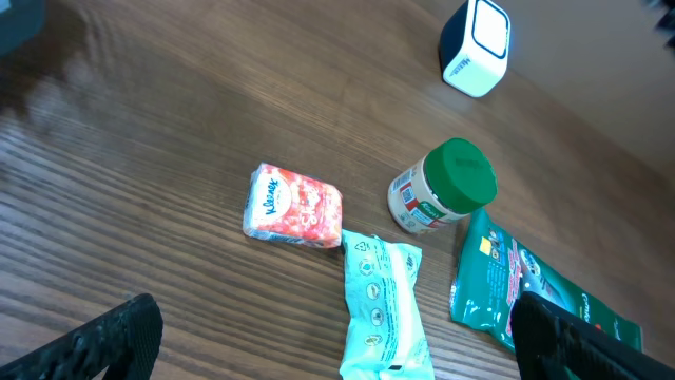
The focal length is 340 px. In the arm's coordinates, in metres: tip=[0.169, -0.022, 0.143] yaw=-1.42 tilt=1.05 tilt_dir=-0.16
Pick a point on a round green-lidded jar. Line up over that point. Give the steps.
Round green-lidded jar: at (443, 185)
Going straight down, the gripper lands at: (215, 351)
Gap right in the image ≈ 0.146 m
Gap up in the image ≈ 0.130 m
Image right, in the arm's axes = (cos(yaw), sin(yaw)) = (cos(-1.42), sin(-1.42)) = (0.150, -0.989)
Image up, in the arm's axes = (-sin(yaw), cos(yaw)) = (0.989, 0.150)
Move = gap right · image right + gap up · image up = 0.146 · (0.150, -0.989) + 0.130 · (0.989, 0.150) = (0.150, -0.125) m
Target = tip + move = (0.169, -0.022) + (0.150, -0.125) = (0.319, -0.147) m
Length of the move = √(0.150² + (-0.125)²) = 0.195 m
Already lined up (within 0.02 m)? 0.195 ≥ 0.02, so no
